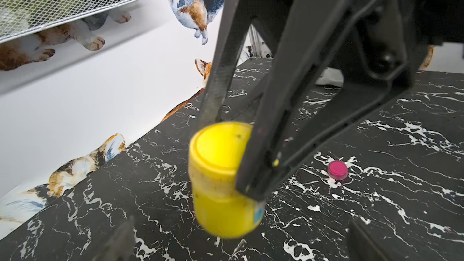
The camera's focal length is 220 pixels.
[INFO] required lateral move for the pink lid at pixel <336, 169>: Right
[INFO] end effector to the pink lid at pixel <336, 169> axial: 24 cm
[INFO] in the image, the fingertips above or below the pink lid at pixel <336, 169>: Below
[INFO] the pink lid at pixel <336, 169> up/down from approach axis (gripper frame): 18 cm down
